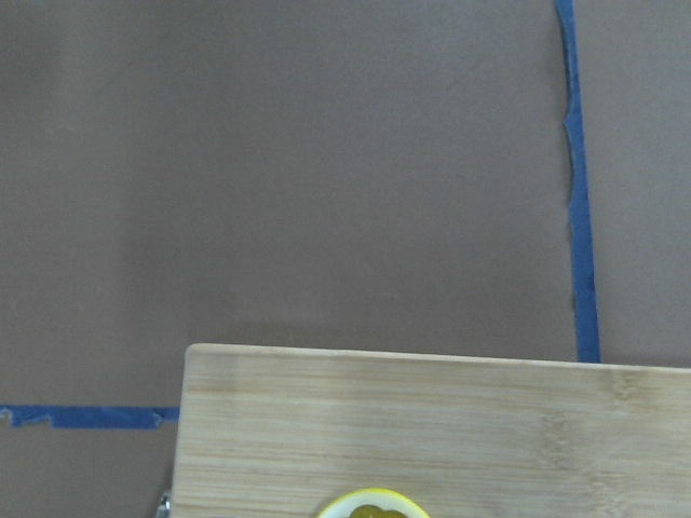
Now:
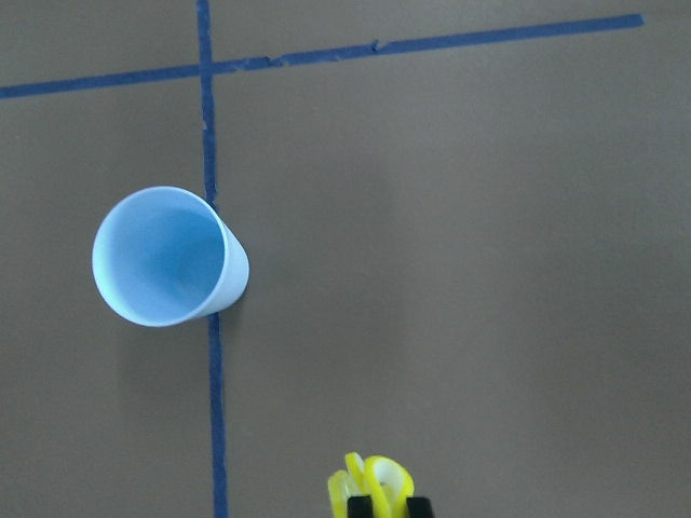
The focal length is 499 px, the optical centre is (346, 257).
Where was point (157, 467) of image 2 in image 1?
out of view
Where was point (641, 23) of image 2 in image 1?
out of view
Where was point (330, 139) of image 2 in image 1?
out of view
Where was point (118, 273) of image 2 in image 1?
out of view
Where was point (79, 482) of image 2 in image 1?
out of view
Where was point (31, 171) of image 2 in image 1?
out of view
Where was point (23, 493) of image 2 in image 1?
out of view
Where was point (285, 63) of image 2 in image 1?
out of view
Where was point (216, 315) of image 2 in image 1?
out of view
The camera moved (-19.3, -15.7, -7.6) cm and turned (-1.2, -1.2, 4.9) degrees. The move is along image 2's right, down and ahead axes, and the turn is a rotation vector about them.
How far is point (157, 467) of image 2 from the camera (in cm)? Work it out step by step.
Same point in image 1: out of view, so can't triangulate
Estimated depth ≈ 33.9 cm
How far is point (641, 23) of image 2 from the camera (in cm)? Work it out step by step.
Same point in image 1: out of view, so can't triangulate
Estimated depth ≈ 35.8 cm
